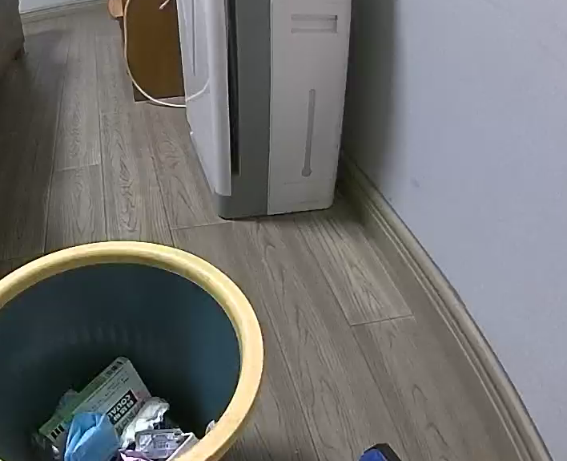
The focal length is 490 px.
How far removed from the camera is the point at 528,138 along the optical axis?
1.749 ft

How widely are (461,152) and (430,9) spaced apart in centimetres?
21.2

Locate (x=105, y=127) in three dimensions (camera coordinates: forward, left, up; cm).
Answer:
(125.8, 46.6, 29.2)

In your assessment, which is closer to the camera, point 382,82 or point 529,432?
point 529,432

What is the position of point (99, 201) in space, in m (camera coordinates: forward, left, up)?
(0.973, 0.376, 0.067)

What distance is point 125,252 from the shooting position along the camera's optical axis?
0.444 meters

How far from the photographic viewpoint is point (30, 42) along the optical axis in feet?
6.870

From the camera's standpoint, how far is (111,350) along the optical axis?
0.503 metres

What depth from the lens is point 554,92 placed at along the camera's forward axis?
47.5 centimetres

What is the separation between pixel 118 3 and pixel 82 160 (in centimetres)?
62.2

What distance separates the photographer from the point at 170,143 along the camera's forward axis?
3.903ft

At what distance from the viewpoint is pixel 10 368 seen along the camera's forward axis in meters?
0.398

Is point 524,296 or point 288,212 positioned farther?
point 288,212

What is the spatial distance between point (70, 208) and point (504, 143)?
81.2 centimetres

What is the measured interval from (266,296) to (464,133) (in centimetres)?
40.1

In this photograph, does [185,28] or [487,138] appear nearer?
[487,138]

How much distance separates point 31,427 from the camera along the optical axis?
0.428m
